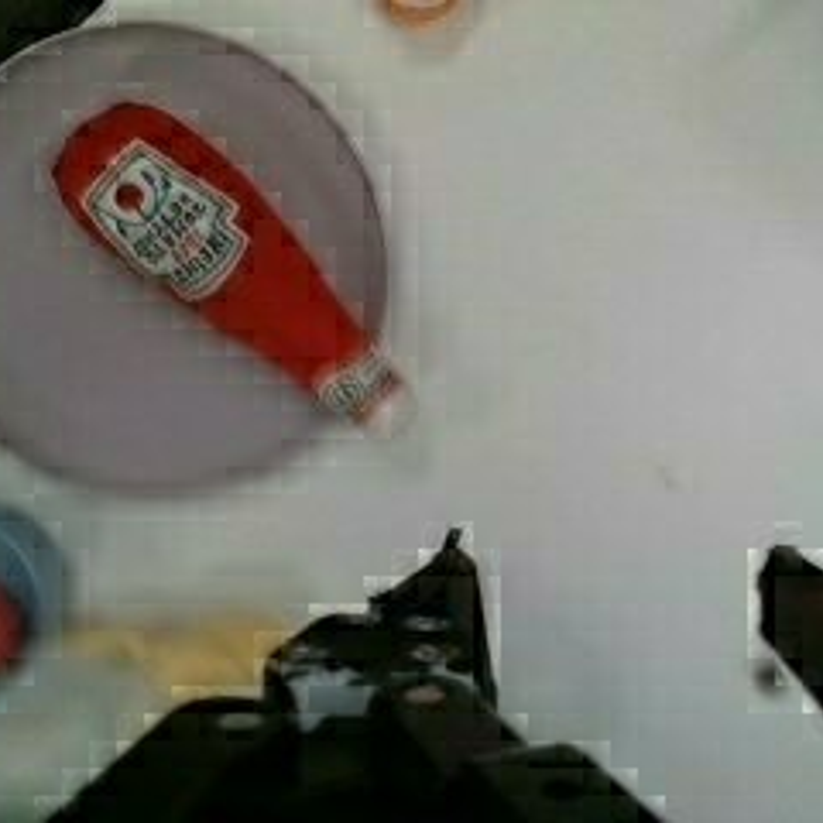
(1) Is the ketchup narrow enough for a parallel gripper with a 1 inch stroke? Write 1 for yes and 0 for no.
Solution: 0
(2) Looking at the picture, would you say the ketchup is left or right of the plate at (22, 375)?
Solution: right
